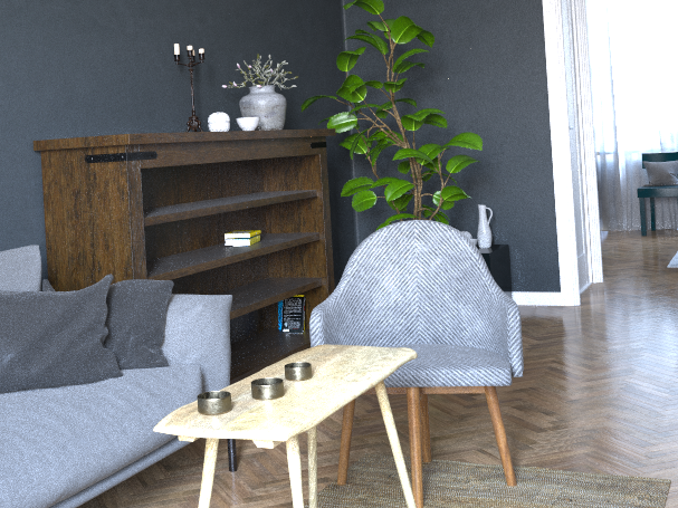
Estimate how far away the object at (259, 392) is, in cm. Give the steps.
Edges: (198, 410), (312, 371)
True size ≈ 26.6 cm
Size in pixels = √((312 − 198)² + (410 − 371)²) = 120 px
Focal length ≈ 990 px
Depth = focal length × true size / size in pixels = 990 × 26.6 / 120 = 219.4 cm
